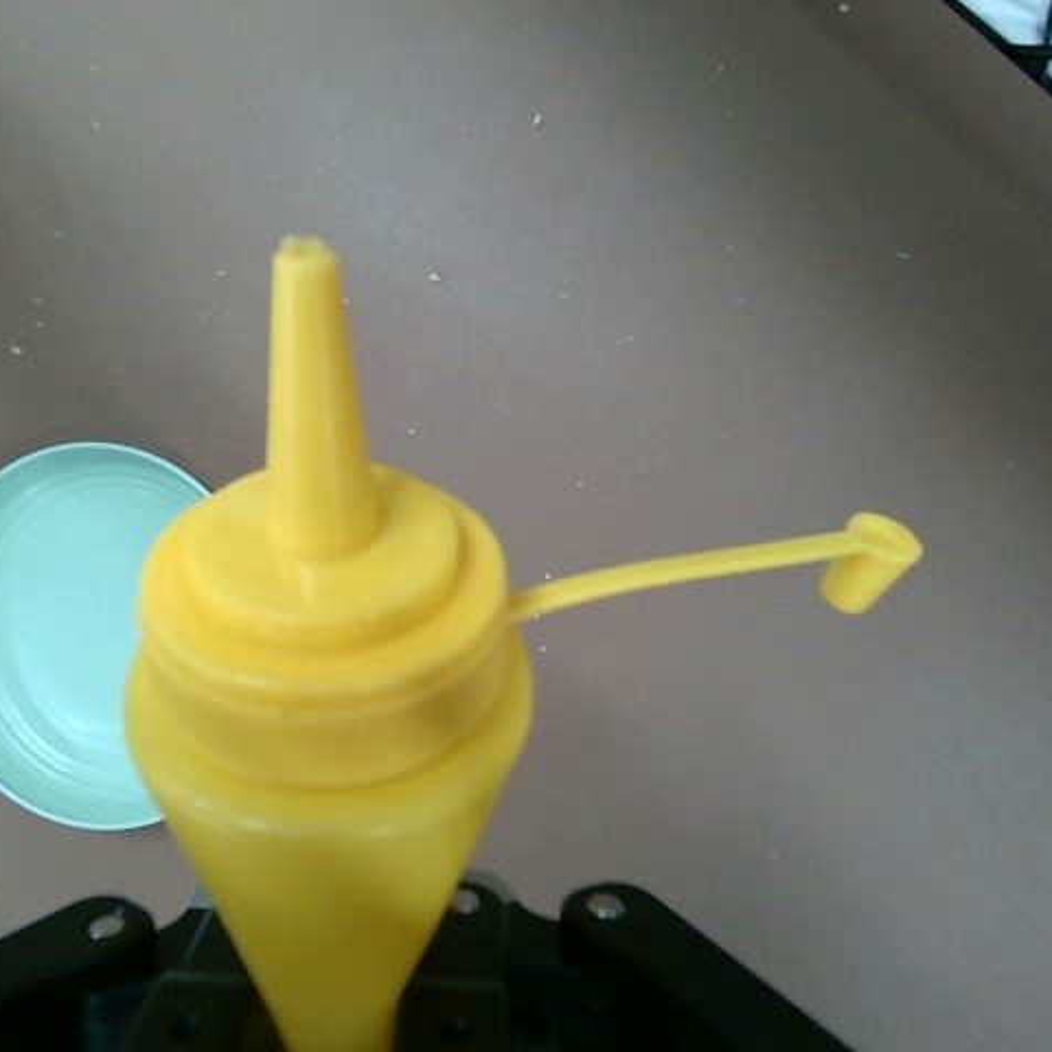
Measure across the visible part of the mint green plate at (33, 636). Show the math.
Real span ≈ 19.4 cm
Edge pixels: (27, 810), (79, 443)
Span in the image = sqrt((79 - 27)^2 + (810 - 443)^2) = 371 px
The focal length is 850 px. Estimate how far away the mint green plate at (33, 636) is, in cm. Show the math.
Distance from the camera = focal length * real span / span in the image = 850 * 19.4 / 371 = 44.4 cm
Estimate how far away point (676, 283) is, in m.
0.393
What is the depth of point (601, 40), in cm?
39.6
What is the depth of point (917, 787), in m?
0.379
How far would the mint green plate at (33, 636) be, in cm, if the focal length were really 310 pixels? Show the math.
Distance from the camera = focal length * real span / span in the image = 310 * 19.4 / 371 = 16.2 cm
